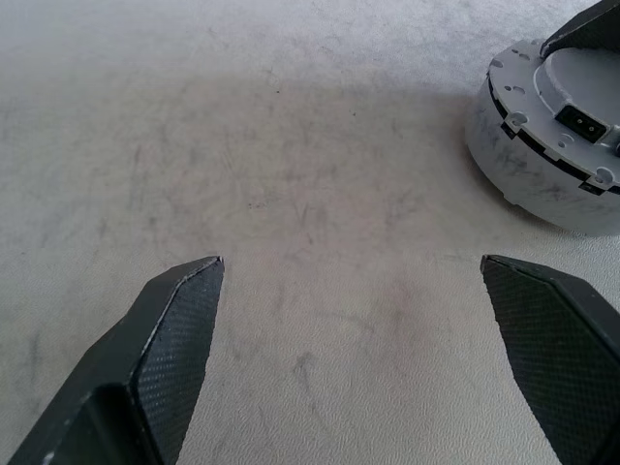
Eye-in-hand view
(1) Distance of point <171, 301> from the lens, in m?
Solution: From where the picture was taken, point <171, 301> is about 0.071 meters away.
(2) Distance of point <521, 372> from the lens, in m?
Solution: From where the picture was taken, point <521, 372> is about 0.081 meters away.
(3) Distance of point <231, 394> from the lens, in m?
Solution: From where the picture was taken, point <231, 394> is about 0.099 meters away.
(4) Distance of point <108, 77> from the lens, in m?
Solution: From where the picture was taken, point <108, 77> is about 0.164 meters away.
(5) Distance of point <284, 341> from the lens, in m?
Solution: From where the picture was taken, point <284, 341> is about 0.109 meters away.
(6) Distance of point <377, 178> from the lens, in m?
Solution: From where the picture was taken, point <377, 178> is about 0.150 meters away.
